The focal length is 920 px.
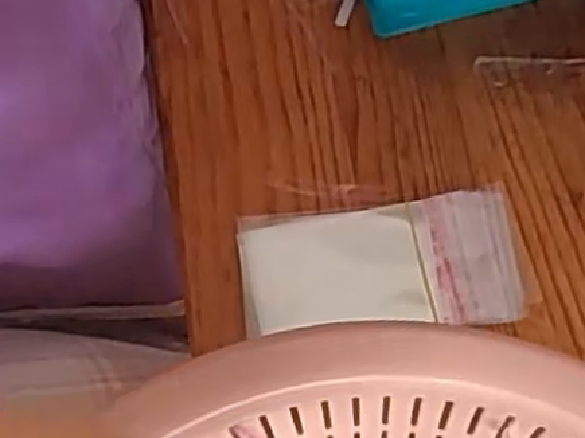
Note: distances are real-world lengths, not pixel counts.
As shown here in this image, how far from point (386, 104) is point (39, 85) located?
0.16 metres

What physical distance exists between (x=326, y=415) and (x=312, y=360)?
0.04 metres

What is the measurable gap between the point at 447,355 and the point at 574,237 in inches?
6.15

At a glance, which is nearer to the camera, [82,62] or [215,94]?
[82,62]

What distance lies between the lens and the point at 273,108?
0.44 m

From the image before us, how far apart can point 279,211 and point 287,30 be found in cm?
9.4

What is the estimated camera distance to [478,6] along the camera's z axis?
43.1 centimetres

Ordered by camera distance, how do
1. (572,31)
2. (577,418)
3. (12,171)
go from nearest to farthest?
(577,418) < (12,171) < (572,31)

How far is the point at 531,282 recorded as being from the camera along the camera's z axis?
0.40 meters

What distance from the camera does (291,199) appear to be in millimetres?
415

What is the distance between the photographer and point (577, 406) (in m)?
0.27

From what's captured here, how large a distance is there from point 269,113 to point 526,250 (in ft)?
0.44

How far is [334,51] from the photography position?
1.459 feet

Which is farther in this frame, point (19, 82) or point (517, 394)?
point (19, 82)

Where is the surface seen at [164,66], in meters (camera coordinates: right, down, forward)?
(-0.060, -0.072, 0.448)

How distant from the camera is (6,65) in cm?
34.2

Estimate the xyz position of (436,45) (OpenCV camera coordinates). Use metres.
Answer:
(0.069, -0.084, 0.442)

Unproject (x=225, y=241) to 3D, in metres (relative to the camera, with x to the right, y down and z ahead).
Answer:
(-0.029, 0.010, 0.407)

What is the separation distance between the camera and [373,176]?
419 millimetres

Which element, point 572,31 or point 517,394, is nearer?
point 517,394

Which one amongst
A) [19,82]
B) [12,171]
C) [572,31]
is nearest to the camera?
[19,82]

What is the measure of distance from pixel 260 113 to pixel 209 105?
0.02 meters

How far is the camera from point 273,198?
41.6 cm
